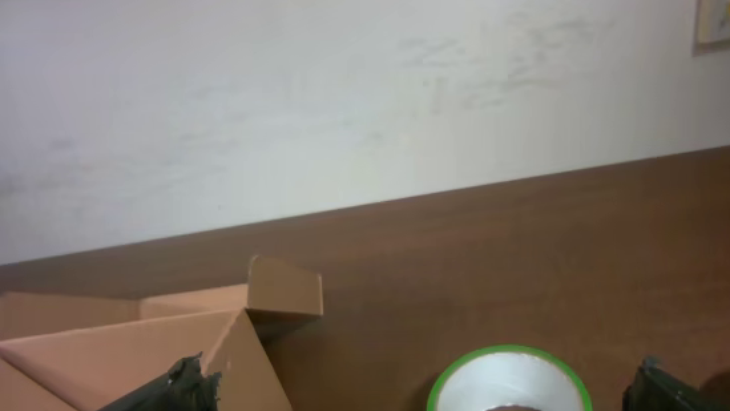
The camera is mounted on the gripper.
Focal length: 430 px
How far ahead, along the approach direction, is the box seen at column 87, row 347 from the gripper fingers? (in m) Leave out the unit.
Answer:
0.161
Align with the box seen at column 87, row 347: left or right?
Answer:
left
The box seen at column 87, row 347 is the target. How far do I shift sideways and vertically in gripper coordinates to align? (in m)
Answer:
0.231 left; 0.127 down
